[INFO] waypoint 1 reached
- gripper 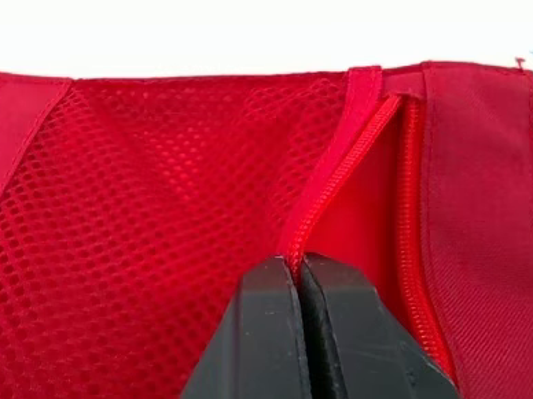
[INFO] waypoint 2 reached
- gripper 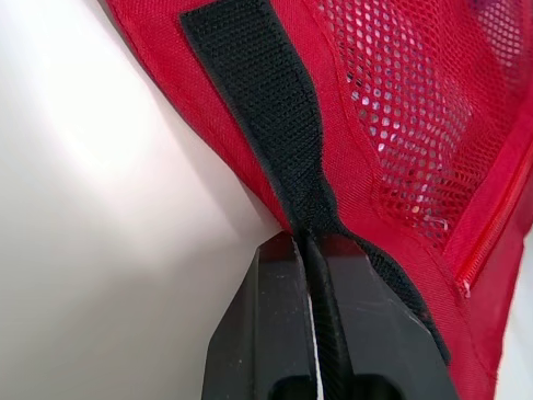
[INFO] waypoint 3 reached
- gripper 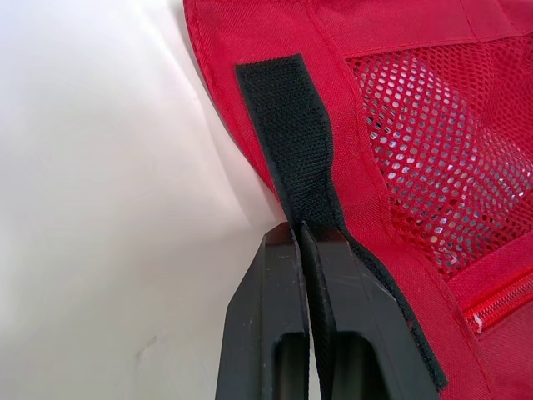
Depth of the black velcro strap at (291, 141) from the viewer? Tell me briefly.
Roughly 102 mm from the viewpoint.

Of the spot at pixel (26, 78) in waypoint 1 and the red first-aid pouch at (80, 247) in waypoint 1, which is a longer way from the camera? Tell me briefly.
The spot at pixel (26, 78) in waypoint 1, by depth.

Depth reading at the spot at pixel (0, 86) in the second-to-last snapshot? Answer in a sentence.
Its depth is about 73 mm.

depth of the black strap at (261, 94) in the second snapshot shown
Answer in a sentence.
It's 96 mm away.

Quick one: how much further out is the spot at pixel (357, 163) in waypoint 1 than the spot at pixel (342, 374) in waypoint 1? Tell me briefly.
About 60 mm further away.

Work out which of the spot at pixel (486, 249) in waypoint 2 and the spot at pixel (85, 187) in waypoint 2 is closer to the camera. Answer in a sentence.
The spot at pixel (85, 187) in waypoint 2 is closer to the camera.

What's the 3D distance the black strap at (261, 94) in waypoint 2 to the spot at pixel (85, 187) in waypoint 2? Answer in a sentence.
The distance is about 42 mm.

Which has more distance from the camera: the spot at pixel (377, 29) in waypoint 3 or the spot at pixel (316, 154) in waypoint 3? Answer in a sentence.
The spot at pixel (377, 29) in waypoint 3 sits farther back.

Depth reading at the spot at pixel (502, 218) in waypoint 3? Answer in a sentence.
I'd estimate 127 mm.

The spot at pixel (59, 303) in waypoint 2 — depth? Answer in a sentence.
It's roughly 71 mm from the lens.

